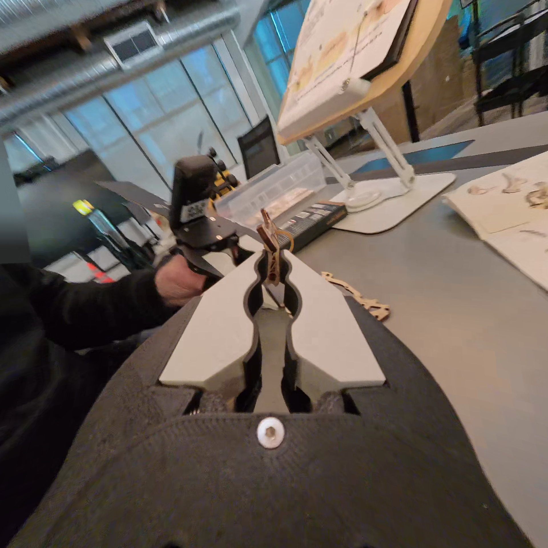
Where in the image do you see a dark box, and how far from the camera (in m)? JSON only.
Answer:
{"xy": [314, 219], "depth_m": 0.398}

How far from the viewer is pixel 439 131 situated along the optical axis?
2658 millimetres

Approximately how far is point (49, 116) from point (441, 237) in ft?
18.68

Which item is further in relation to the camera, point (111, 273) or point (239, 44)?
point (239, 44)

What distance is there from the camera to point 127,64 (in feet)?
11.20

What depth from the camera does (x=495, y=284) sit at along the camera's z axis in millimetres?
181

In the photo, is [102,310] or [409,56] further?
[102,310]

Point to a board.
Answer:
(370,183)

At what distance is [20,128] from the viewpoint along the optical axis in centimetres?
351.9

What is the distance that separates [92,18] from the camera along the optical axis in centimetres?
297.1

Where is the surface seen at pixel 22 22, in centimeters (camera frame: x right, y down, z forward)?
(-233.4, -234.2, 213.8)

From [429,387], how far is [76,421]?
0.40m

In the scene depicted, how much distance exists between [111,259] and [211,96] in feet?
12.22

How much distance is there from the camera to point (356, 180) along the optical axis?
21.88 inches

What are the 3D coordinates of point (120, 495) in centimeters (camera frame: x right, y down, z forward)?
(-2.7, 3.9, 4.1)

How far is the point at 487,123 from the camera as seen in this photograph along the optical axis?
7.233ft

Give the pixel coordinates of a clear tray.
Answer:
[273, 189]

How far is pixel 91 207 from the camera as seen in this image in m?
3.12

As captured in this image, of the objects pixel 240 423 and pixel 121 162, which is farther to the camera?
pixel 121 162

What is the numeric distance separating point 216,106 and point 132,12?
1.66 m
